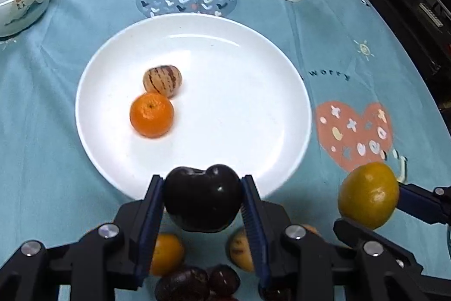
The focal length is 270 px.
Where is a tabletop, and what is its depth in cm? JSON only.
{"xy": [29, 108], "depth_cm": 26.8}
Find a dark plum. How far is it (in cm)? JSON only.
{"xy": [202, 203], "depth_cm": 10.5}
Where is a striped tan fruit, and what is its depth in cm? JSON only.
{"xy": [162, 80], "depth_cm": 26.8}
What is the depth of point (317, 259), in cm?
6.3
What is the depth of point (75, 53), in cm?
32.0
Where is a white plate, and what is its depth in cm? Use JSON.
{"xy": [244, 82], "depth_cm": 32.7}
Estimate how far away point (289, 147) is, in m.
0.270
